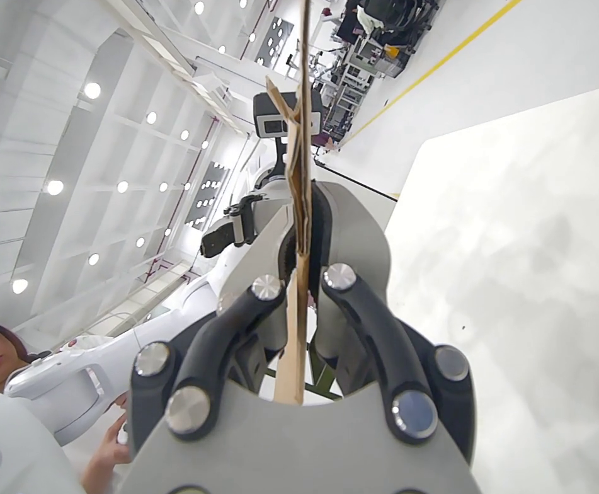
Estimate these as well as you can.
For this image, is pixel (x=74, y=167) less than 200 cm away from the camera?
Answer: No
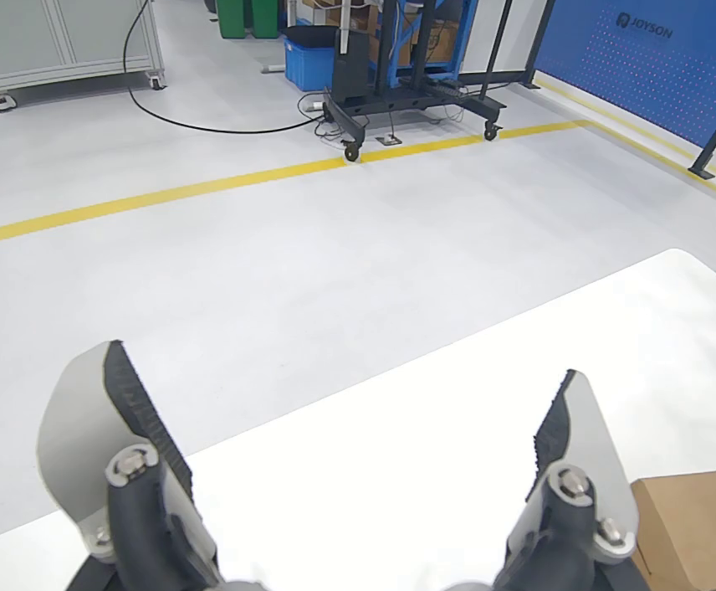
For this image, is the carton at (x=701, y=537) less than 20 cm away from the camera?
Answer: No
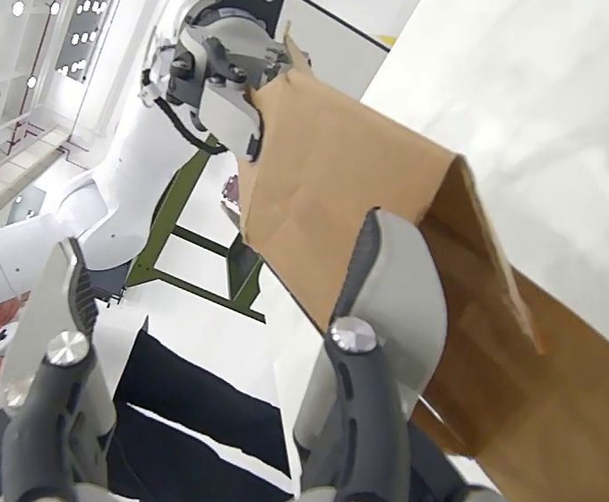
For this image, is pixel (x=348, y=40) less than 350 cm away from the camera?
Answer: Yes
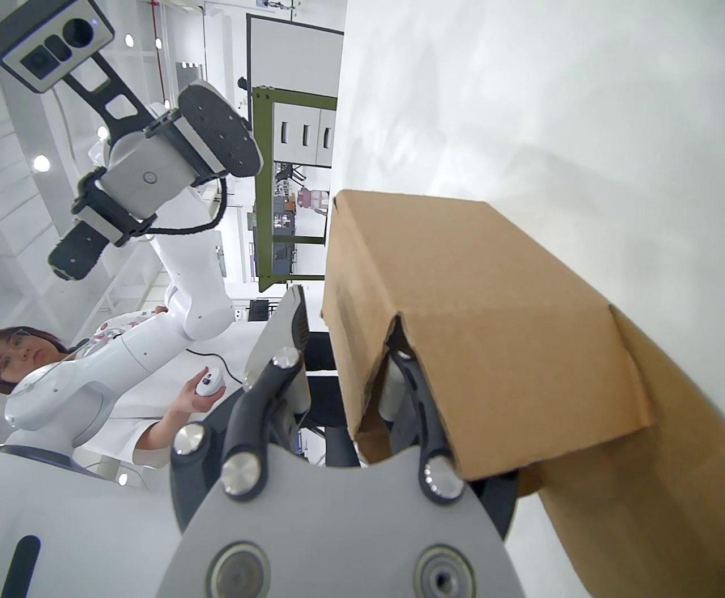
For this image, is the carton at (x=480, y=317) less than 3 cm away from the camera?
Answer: No
